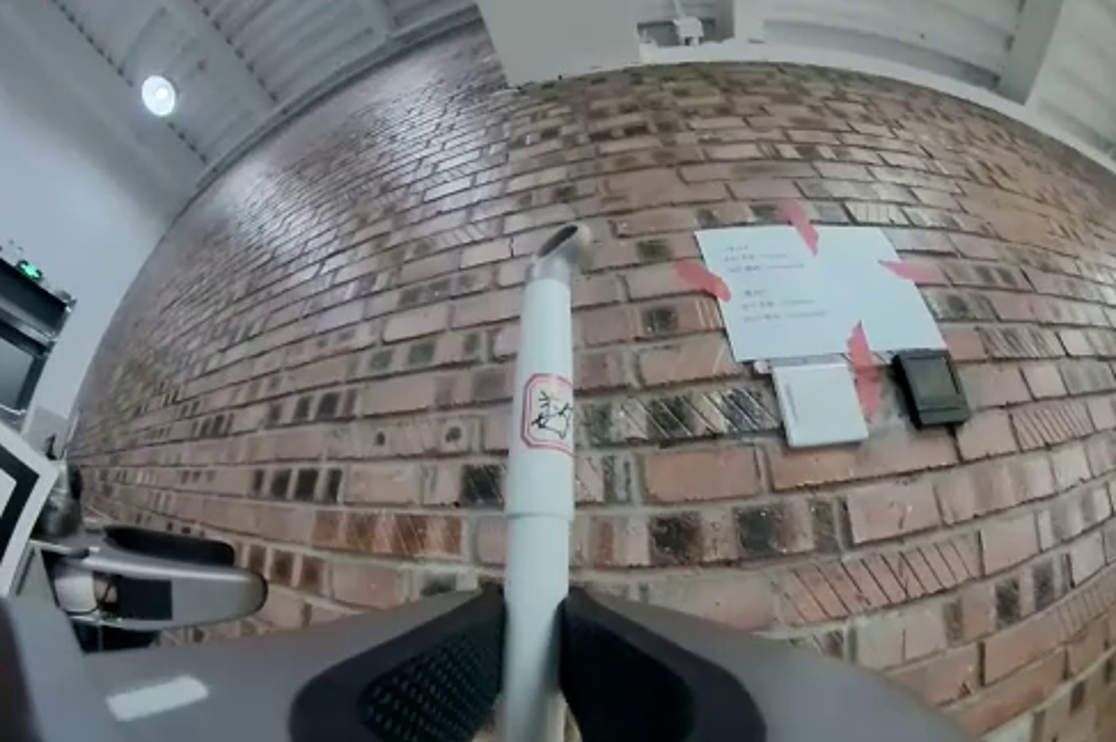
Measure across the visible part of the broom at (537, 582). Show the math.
Physical size: about 2.0 cm
Edges: (504, 581), (568, 584)
Apparent size = sqrt((568 - 504)^2 + (584 - 581)^2) = 64 px
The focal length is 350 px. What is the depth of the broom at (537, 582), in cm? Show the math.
Depth = focal length * physical size / apparent size = 350 * 2.0 / 64 = 10.9 cm
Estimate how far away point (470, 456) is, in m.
0.388
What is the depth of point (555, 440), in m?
0.115
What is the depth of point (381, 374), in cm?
47.4
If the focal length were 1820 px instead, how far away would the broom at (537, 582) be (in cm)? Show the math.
Depth = focal length * physical size / apparent size = 1820 * 2.0 / 64 = 56.9 cm
